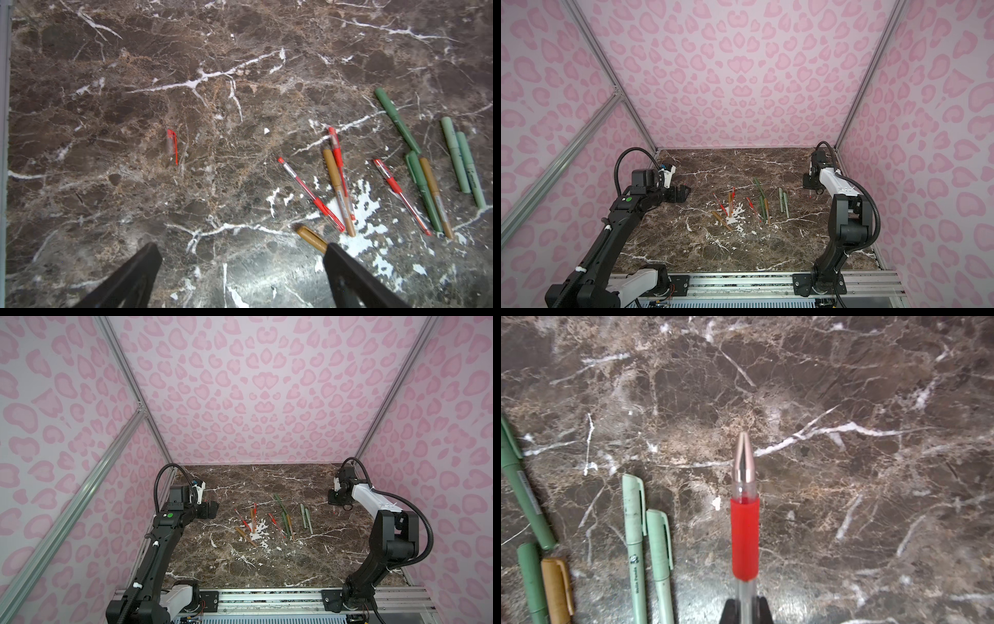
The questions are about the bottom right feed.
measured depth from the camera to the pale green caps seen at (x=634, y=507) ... 19 centimeters.
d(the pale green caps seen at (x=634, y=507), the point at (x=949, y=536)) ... 28 centimeters.
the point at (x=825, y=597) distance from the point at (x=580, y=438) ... 27 centimeters.
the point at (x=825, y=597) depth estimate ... 19 centimeters.
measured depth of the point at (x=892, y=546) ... 19 centimeters.
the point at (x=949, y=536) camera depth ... 19 centimeters.
